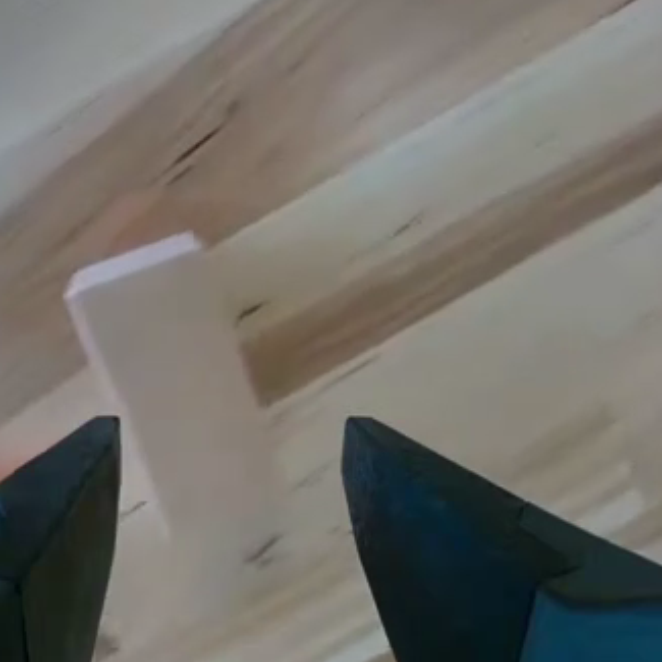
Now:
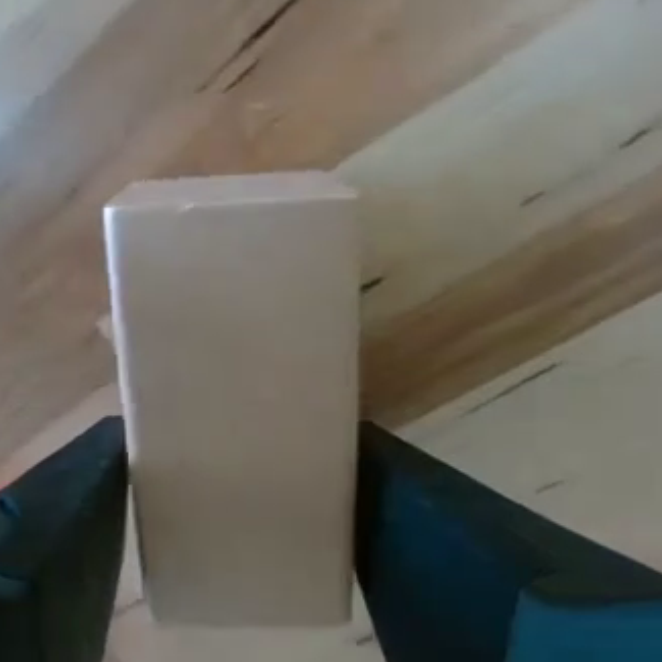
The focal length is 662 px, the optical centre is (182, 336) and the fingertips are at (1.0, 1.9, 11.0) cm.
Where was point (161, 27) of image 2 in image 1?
[130, 143]
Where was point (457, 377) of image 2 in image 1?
[310, 368]
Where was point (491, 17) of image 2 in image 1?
[330, 150]
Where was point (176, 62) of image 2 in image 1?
[138, 164]
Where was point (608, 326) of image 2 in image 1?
[400, 337]
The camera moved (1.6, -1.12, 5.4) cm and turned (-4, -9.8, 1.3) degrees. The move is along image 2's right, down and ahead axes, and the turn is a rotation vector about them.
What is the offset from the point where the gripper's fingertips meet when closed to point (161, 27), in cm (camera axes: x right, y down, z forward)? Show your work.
Match in image 1: (130, 143)
Lens distortion: small
Corrected for the turn = (130, 143) rotated by (4, 9.8, -1.3) degrees = (239, 91)
Parallax in x = 239 − 161 = 78 px
Pixels from centre = 239 − 182 = 57 px
Depth = (focal length × move right − pixels from centre × move ahead) / parallax = (662 × 1.6 − 57 × 5.4) / 78 = (1059.2 − 307.8) / 78 = 751.4 / 78 = 9.6 cm
Right of the camera = (x − centre x) × depth / focal length = (161 − 182) × 9.6 / 662 = -0.3 cm
Down from the camera = (y − centre y) × depth / focal length = (27 − 336) × 9.6 / 662 = -4.5 cm
Offset = (right, down, depth) − fingertips = (-0.3, -4.5, 9.6) − (1.0, 1.9, 11.0) = (-1.3, -6.4, -1.4) cm
Would closing now pinch that exact spot? no
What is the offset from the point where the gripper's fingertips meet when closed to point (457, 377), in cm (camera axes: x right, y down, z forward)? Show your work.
Match in image 1: (310, 368)
Lens distortion: small
Corrected for the turn = (310, 368) rotated by (4, 9.8, -1.3) degrees = (433, 318)
Parallax in y = 318 − 377 = -59 px
Pixels from centre = 318 − 336 = -18 px
Depth = (focal length × move down − pixels from centre × move ahead) / parallax = (662 × (-1.12) − (-18) × 5.4) / (-59) = (-741.44 − (-97.2)) / (-59) = -644.24 / (-59) = 10.9 cm
Right of the camera = (x − centre x) × depth / focal length = (457 − 182) × 10.9 / 662 = 4.5 cm
Down from the camera = (y − centre y) × depth / focal length = (377 − 336) × 10.9 / 662 = 0.7 cm
Offset = (right, down, depth) − fingertips = (4.5, 0.7, 10.9) − (1.0, 1.9, 11.0) = (3.5, -1.2, -0.1) cm
Would closing now pinch that exact spot? maybe
